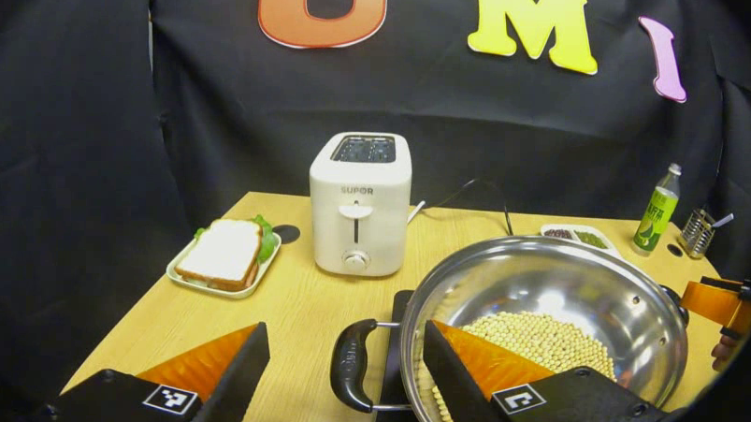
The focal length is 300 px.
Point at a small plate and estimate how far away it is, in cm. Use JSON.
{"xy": [170, 271], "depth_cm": 33.2}
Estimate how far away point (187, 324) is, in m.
0.27
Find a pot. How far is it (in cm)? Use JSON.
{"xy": [540, 274], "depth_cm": 26.2}
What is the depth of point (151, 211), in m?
0.57
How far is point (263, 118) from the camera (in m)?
0.59
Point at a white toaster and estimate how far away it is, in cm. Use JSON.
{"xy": [361, 168], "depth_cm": 32.5}
